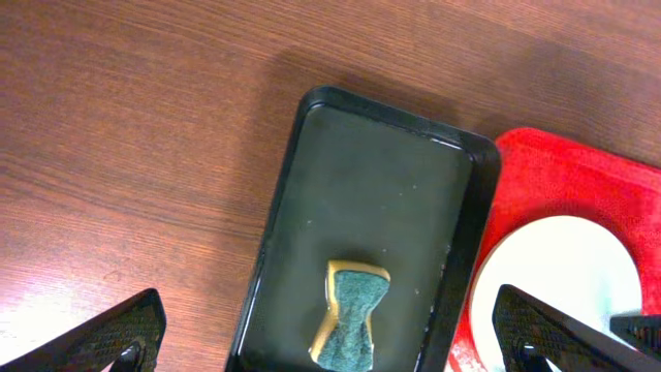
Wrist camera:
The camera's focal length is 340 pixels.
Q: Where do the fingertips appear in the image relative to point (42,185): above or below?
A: In the image, the fingertips are below point (42,185).
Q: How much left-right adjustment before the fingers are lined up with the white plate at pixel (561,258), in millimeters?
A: Maybe 242 mm right.
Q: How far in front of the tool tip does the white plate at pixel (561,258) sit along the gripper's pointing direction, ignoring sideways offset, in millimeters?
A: Still 211 mm.
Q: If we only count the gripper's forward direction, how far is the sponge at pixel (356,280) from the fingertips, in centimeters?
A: Roughly 15.6 cm ahead of the tips.
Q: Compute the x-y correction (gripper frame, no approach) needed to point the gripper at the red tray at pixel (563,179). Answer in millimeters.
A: Move the gripper 244 mm right and 75 mm down.
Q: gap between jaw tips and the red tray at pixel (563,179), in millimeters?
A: Distance is 357 mm.
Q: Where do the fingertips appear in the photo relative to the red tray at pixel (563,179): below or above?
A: In the photo, the fingertips are below the red tray at pixel (563,179).
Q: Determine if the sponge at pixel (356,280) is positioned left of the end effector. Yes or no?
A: no
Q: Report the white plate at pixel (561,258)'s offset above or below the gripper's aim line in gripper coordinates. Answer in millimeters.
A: Go 150 mm down.
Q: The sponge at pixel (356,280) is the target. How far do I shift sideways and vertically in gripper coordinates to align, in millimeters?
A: To line the gripper up with the sponge at pixel (356,280) in its own frame, it should move 22 mm right and 130 mm down.
